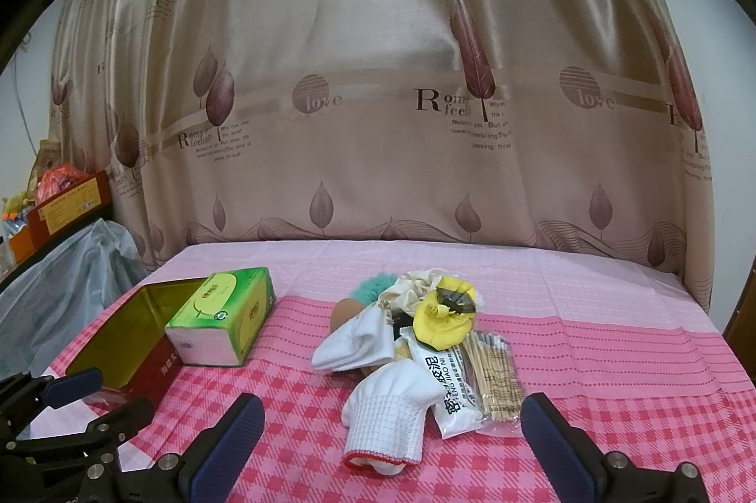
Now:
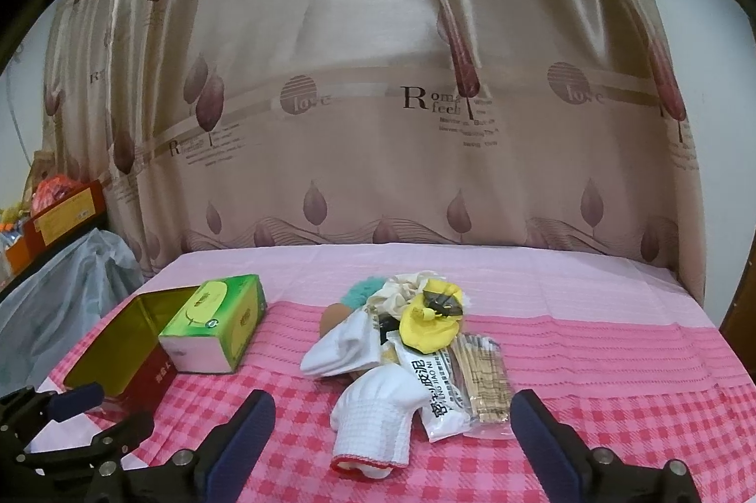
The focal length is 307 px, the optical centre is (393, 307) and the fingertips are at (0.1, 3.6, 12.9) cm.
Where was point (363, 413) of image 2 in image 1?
[377, 409]
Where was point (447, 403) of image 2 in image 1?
[460, 400]
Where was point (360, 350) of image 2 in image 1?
[373, 346]
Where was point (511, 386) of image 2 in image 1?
[521, 384]
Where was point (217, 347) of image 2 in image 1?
[225, 339]
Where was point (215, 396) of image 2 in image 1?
[222, 390]
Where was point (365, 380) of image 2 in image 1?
[378, 376]
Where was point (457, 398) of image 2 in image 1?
[469, 396]
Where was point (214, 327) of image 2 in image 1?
[223, 319]
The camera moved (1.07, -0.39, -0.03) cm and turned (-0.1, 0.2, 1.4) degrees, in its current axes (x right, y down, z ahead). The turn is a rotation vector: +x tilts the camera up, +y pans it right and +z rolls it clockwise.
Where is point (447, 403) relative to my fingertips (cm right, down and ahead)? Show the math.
Match in image 1: (460, 400)
Lens distortion: small
Without the rotation = (460, 400) rotated by (0.1, -0.2, -1.4) degrees = (461, 398)
Shift in x = 461 − 447 = 14 px
Pixels from centre = 461 − 393 = 68 px
Depth = (focal length × move right − pixels from centre × move ahead) / shift = (307 × 1.07 − 68 × (-0.03)) / 14 = (328.49 − (-2.04)) / 14 = 330.53 / 14 = 23.6 cm
Right of the camera ≈ 4.3 cm
Down from the camera ≈ 7.7 cm
From the fingertips = (right, down, depth) − fingertips = (4.3, 7.7, 23.6) − (0.1, 3.6, 12.9) = (4.2, 4.1, 10.7) cm
Is that point where the fingertips would close? no
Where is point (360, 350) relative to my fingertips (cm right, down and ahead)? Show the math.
Match in image 1: (373, 346)
Lens distortion: small
Without the rotation = (373, 346) rotated by (0.1, -0.2, -1.4) degrees = (373, 346)
Shift in x = 373 − 360 = 13 px
Pixels from centre = 373 − 393 = -20 px
Depth = (focal length × move right − pixels from centre × move ahead) / shift = (307 × 1.07 − (-20) × (-0.03)) / 13 = (328.49 − 0.6) / 13 = 327.89 / 13 = 25.2 cm
Right of the camera = (x − centre x) × depth / focal length = (360 − 393) × 25.2 / 307 = -2.7 cm
Down from the camera = (y − centre y) × depth / focal length = (350 − 307) × 25.2 / 307 = 3.5 cm
From the fingertips = (right, down, depth) − fingertips = (-2.7, 3.5, 25.2) − (0.1, 3.6, 12.9) = (-2.8, -0.1, 12.3) cm
Is that point where the fingertips would close? no
